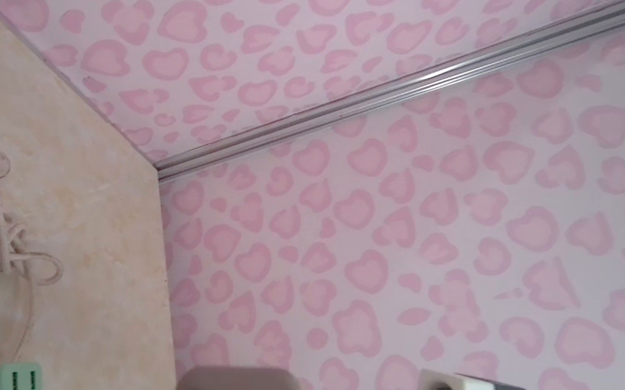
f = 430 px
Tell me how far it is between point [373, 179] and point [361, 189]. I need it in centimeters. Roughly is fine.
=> about 3 cm
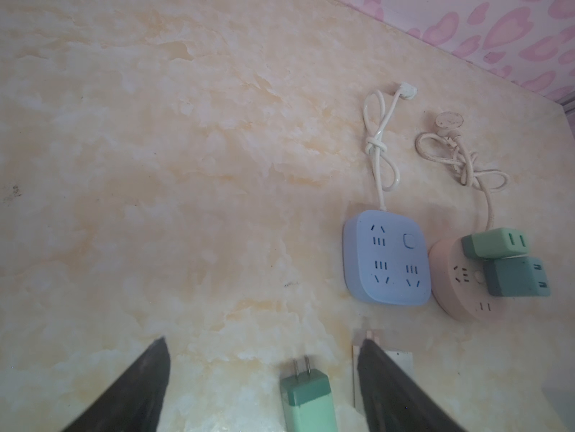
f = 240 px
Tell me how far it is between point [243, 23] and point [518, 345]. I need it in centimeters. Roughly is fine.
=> about 57 cm
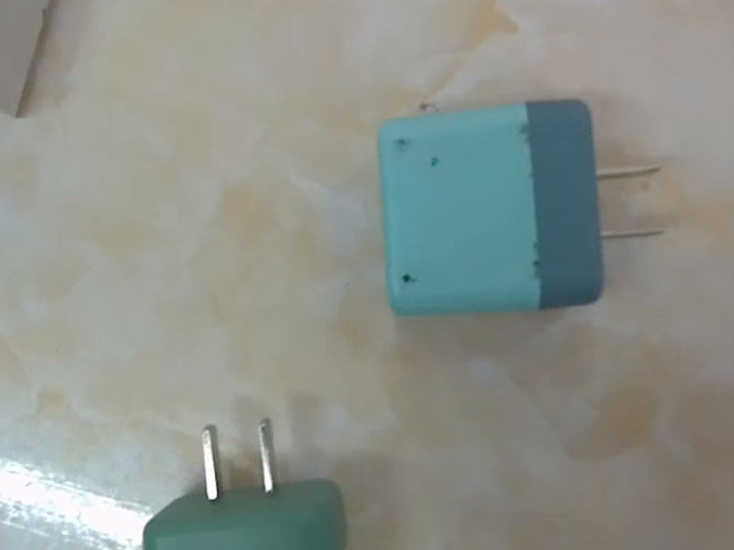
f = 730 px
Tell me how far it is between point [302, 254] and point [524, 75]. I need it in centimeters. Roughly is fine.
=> about 7 cm
